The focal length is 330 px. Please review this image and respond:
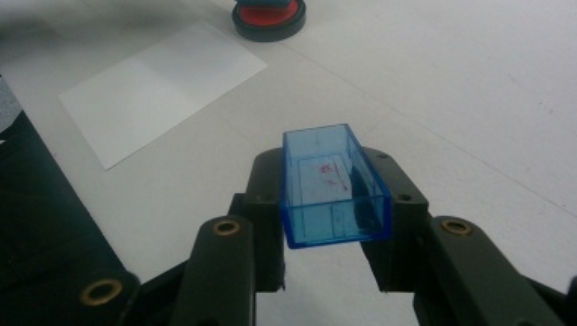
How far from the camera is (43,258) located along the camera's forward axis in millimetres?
204

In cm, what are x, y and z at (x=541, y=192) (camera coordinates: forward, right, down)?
(19.3, 15.1, 1.8)

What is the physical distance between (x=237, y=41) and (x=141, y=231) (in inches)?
7.36

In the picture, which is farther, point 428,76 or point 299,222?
point 428,76

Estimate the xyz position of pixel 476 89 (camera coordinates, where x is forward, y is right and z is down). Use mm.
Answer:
(243, 141, -55)

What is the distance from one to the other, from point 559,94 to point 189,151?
0.885ft

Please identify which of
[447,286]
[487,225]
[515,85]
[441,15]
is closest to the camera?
[447,286]

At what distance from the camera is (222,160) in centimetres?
22.6

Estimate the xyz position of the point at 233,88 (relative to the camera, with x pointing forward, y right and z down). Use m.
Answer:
(0.265, -0.045, -0.061)

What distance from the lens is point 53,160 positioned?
24.6 cm

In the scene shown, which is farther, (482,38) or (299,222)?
(482,38)

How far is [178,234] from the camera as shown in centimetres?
19.8

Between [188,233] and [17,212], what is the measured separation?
0.403ft

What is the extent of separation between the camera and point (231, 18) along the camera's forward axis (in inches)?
12.60

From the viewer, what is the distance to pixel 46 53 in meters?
0.311

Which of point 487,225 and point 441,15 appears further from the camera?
point 441,15

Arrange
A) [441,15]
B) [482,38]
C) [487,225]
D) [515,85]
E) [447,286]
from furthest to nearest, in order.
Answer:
1. [441,15]
2. [482,38]
3. [515,85]
4. [487,225]
5. [447,286]

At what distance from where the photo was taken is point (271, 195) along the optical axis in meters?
0.080

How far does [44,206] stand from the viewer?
0.224m

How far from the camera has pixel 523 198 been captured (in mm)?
192

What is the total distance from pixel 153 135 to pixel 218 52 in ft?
0.326

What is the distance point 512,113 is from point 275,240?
0.226m

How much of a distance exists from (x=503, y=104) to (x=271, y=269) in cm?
23.1
